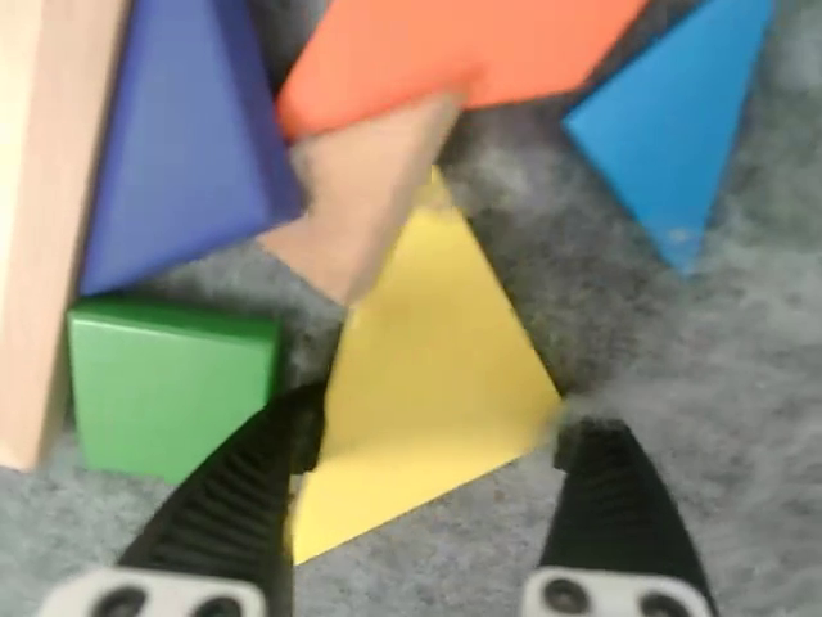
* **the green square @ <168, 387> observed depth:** 10.8 centimeters
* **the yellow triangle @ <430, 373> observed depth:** 10.8 centimeters
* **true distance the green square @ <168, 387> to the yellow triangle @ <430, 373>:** 4.9 centimeters
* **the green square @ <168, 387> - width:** 3.5 centimeters
